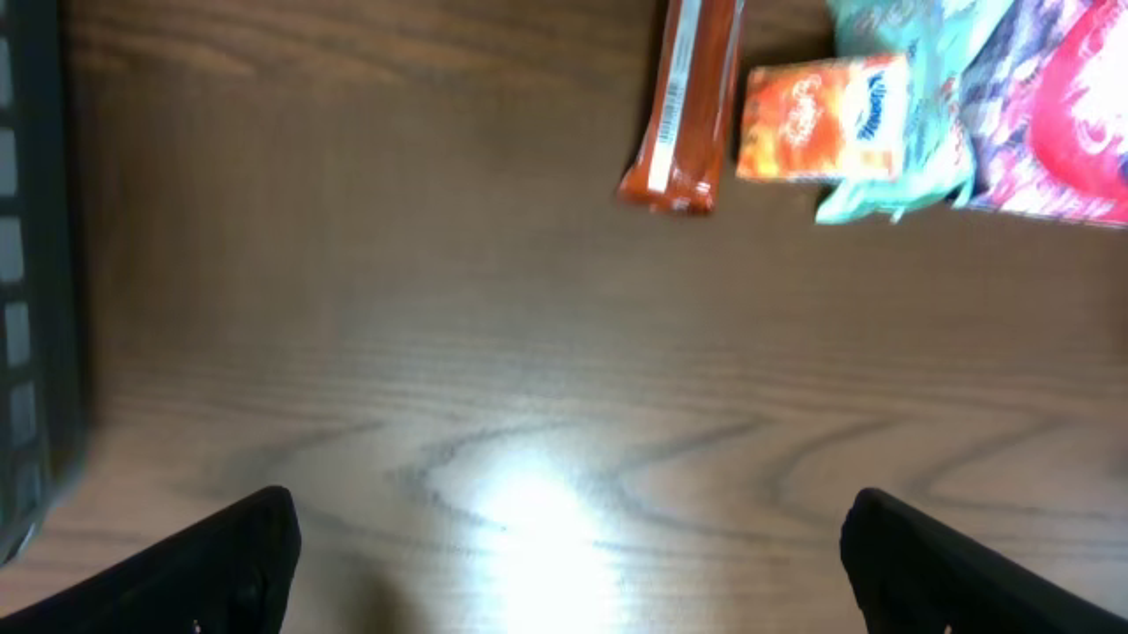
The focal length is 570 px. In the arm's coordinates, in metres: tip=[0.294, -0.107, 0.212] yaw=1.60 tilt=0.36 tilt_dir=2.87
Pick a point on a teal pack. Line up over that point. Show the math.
Teal pack: at (935, 29)
Where the gripper would land: (522, 331)
Gap right in the image ~ 0.190 m
Gap up in the image ~ 0.150 m
Image right, in the arm's axes = (cos(yaw), sin(yaw)) = (cos(1.60), sin(1.60)) = (-0.029, 1.000)
Image up, in the arm's axes = (-sin(yaw), cos(yaw)) = (-1.000, -0.029)
Move = gap right * image right + gap up * image up = 0.190 * (-0.029, 1.000) + 0.150 * (-1.000, -0.029) = (-0.156, 0.186) m
Goal = tip + move = (0.294, -0.107) + (-0.156, 0.186) = (0.138, 0.079) m
Length of the move = sqrt((-0.156)**2 + 0.186**2) = 0.243 m
Lined up before the move (within 0.02 m)? 0.243 >= 0.02, so no
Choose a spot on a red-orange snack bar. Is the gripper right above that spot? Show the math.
Red-orange snack bar: at (672, 178)
Where the gripper would land: (522, 331)
Gap right in the image ~ 0.074 m
Gap up in the image ~ 0.081 m
Image right, in the arm's axes = (cos(yaw), sin(yaw)) = (cos(1.60), sin(1.60)) = (-0.029, 1.000)
Image up, in the arm's axes = (-sin(yaw), cos(yaw)) = (-1.000, -0.029)
Move = gap right * image right + gap up * image up = 0.074 * (-0.029, 1.000) + 0.081 * (-1.000, -0.029) = (-0.083, 0.072) m
Goal = tip + move = (0.294, -0.107) + (-0.083, 0.072) = (0.211, -0.035) m
Length of the move = sqrt((-0.083)**2 + 0.072**2) = 0.110 m
Lined up (within 0.02 m)? 0.110 >= 0.02, so no
